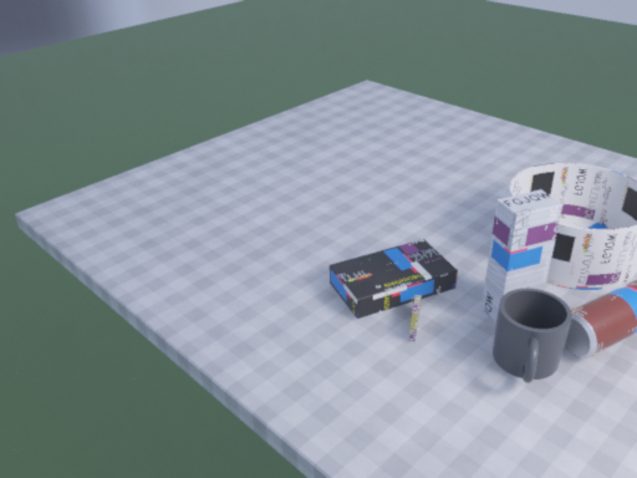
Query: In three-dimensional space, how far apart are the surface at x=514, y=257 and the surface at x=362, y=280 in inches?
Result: 7 inches
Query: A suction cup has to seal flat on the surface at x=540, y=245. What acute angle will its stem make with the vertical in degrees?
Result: 90°
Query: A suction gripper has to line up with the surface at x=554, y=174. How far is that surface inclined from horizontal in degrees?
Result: 90°
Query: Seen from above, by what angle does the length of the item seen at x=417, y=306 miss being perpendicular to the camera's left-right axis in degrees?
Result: 14°
